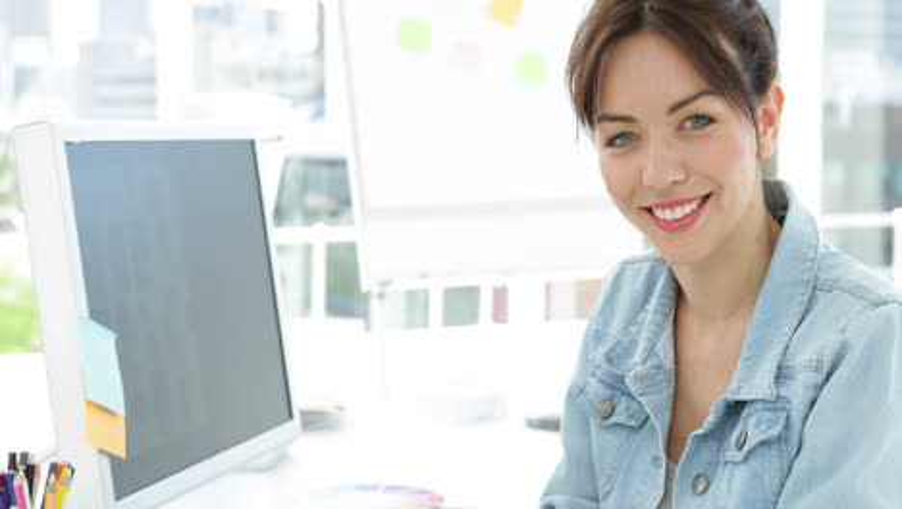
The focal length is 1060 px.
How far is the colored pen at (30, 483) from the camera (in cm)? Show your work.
Edge pixels: (32, 462), (29, 499)
True size across the view ≈ 3.1 cm
Size in pixels = √((32 − 29)² + (499 − 462)²) = 37 px
Distance from the camera = focal length × true size ÷ size in pixels = 1060 × 3.1 ÷ 37 = 88.8 cm
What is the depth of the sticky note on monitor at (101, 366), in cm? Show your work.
Edge pixels: (95, 320), (106, 409)
True size across the view ≈ 7.9 cm
Size in pixels = √((106 − 95)² + (409 − 320)²) = 90 px
Distance from the camera = focal length × true size ÷ size in pixels = 1060 × 7.9 ÷ 90 = 93.0 cm
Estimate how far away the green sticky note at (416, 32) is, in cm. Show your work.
Edge pixels: (413, 17), (413, 51)
True size across the view ≈ 7.3 cm
Size in pixels = 51 − 17 = 34 px
Distance from the camera = focal length × true size ÷ size in pixels = 1060 × 7.3 ÷ 34 = 227.6 cm
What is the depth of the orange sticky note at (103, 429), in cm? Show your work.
Edge pixels: (86, 401), (125, 457)
True size across the view ≈ 6.0 cm
Size in pixels = √((125 − 86)² + (457 − 401)²) = 68 px
Distance from the camera = focal length × true size ÷ size in pixels = 1060 × 6.0 ÷ 68 = 93.5 cm
